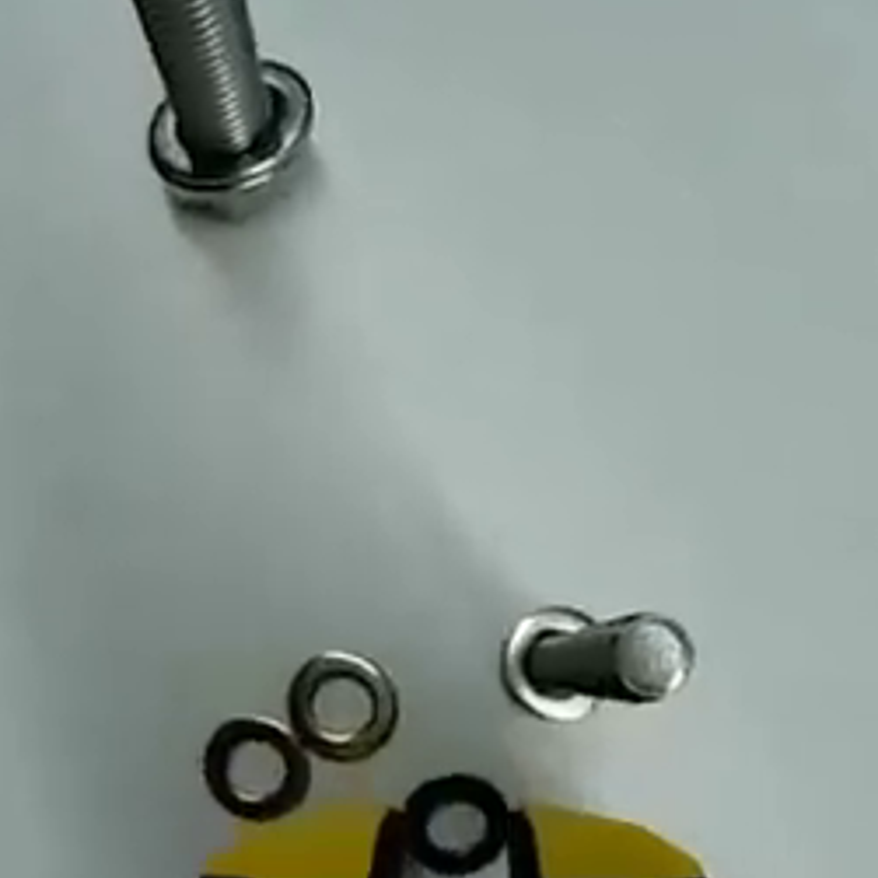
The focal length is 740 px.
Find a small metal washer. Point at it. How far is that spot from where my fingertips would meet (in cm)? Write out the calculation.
Where the fingertips would meet: pixel (484, 790), depth ~ 12.8 cm
Small metal washer: pixel (323, 673), depth ~ 13.0 cm
Forward = object depth - fingertip depth = 13.0 - 12.8 = 0.2 cm
Right of the fingertips ~ -2.9 cm
Down from the fingertips ~ -2.2 cm
Distance = sqrt(forward**2 + right**2 + down**2) = sqrt(0.2**2 + (-2.9)**2 + (-2.2)**2) = 3.6 cm
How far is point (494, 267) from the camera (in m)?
0.15
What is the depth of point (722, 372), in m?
0.15
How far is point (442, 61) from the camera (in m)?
0.17
